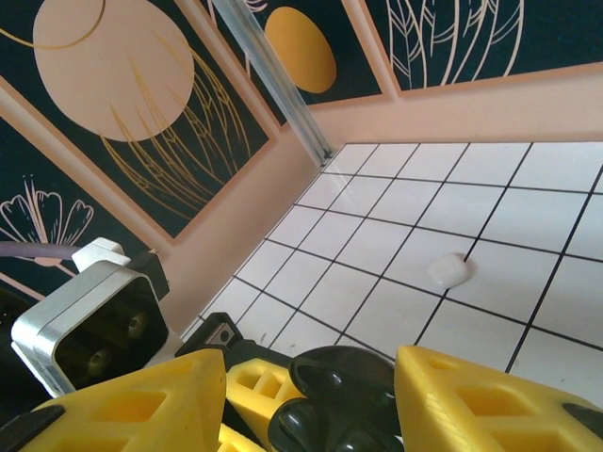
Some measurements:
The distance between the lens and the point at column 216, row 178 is 77.5cm.
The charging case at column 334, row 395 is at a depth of 12.3cm.
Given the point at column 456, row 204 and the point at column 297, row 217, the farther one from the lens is the point at column 297, row 217.
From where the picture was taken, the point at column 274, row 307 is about 61.5cm away.
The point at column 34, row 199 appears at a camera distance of 58.3cm.
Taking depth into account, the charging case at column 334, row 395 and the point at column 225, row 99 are 73.7cm apart.
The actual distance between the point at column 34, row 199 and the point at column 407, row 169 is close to 62.9cm.
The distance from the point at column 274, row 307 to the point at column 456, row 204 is 32.9cm.
